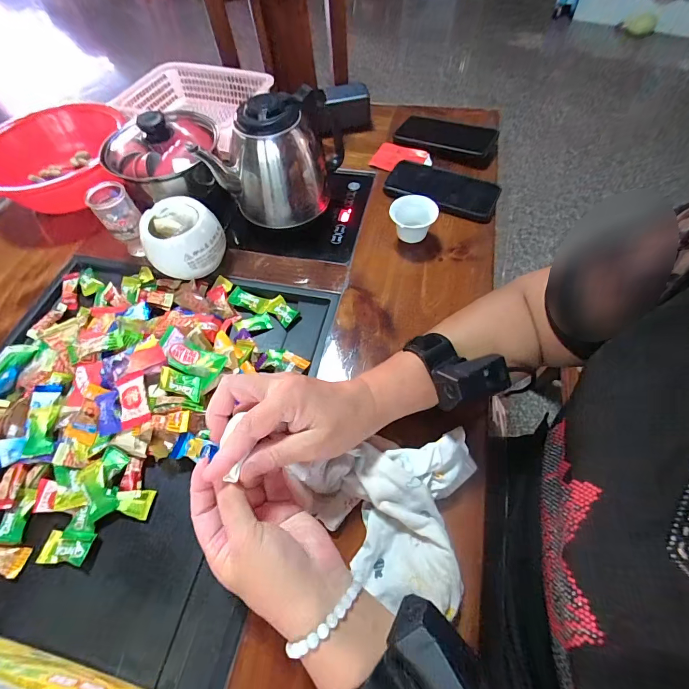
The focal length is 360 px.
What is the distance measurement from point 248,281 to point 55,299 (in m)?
0.263

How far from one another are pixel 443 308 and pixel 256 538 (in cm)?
32.9

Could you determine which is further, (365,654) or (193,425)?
(193,425)

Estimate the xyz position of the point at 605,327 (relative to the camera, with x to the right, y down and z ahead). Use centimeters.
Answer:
(23.3, -1.5, 32.5)

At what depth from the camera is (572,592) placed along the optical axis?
0.219m

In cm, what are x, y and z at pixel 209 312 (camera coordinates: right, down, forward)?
(-17.1, -4.1, 46.2)

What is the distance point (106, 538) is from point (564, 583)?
1.260ft

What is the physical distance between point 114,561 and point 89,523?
0.144 feet

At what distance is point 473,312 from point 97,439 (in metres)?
0.405

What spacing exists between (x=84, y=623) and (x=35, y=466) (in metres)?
0.160

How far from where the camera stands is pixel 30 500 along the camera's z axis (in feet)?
1.192

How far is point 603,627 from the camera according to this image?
0.198m

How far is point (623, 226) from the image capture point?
5.179 ft

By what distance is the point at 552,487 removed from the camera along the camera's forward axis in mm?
277

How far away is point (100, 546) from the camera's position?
0.343 metres

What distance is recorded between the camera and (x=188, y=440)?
0.371 meters

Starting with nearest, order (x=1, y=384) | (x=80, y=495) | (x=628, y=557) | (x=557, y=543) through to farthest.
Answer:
(x=628, y=557)
(x=557, y=543)
(x=80, y=495)
(x=1, y=384)

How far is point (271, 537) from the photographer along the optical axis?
25.2 centimetres

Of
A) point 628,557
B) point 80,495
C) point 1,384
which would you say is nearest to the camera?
point 628,557

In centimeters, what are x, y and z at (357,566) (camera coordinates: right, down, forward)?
(1.1, 19.0, 31.2)

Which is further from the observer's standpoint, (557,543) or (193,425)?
(193,425)

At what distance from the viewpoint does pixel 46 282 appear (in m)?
0.506
